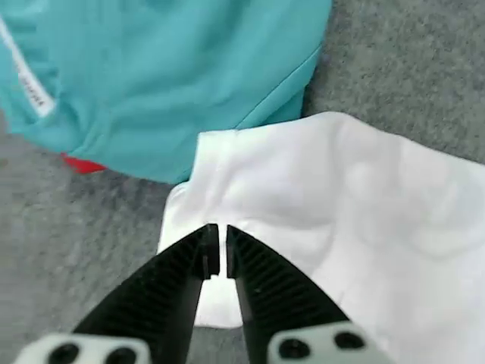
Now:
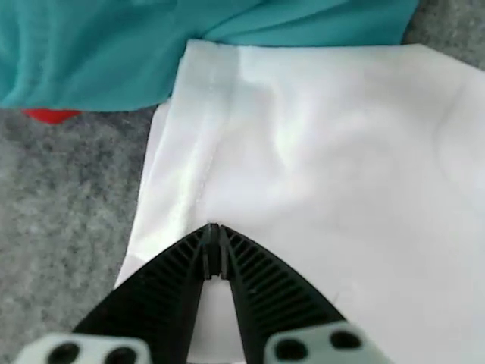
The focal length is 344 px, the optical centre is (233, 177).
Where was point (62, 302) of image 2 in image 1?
[105, 276]
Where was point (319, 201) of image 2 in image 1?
[263, 204]
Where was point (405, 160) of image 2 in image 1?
[312, 178]
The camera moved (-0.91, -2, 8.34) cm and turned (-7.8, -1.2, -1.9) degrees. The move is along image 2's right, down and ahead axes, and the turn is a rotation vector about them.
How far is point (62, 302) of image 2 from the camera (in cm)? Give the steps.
In image 1: (105, 276)
Lens distortion: small
Corrected for the turn = (105, 276) rotated by (7.8, 1.2, 1.9) degrees = (114, 222)
Shift in y = 222 - 302 = -80 px
Pixels from centre = 222 - 177 = 45 px
Depth = (focal length * move down - pixels from centre * move ahead) / shift = (344 * (-2) - 45 * 8.34) / (-80) = (-688 - 375.3) / (-80) = -1063.3 / (-80) = 13.3 cm
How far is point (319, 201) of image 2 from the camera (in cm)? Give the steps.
In image 1: (263, 204)
Lens distortion: small
Corrected for the turn = (263, 204) rotated by (7.8, 1.2, 1.9) degrees = (270, 158)
Shift in x = 270 - 319 = -49 px
Pixels from centre = 270 - 233 = 37 px
Depth = (focal length * move right - pixels from centre * move ahead) / shift = (344 * (-0.91) - 37 * 8.34) / (-49) = (-313.04 - 308.58) / (-49) = -621.62 / (-49) = 12.7 cm
